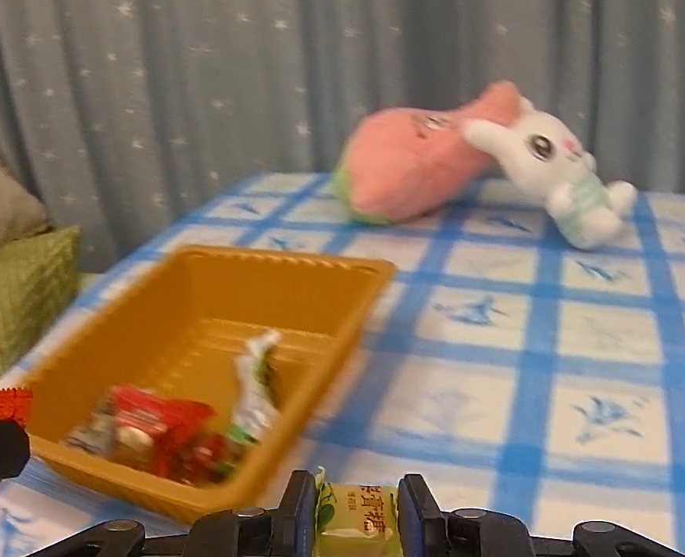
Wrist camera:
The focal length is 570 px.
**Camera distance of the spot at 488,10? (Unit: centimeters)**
Approximately 72.5 cm.

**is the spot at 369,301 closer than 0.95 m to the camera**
Yes.

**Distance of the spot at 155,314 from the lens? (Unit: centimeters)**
It's about 49.0 cm away.

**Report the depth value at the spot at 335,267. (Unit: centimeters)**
48.4 cm or so.

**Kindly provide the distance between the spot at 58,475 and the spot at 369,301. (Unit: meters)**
Roughly 0.261 m.

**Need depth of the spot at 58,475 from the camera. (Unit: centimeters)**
Estimated at 36.8 cm.

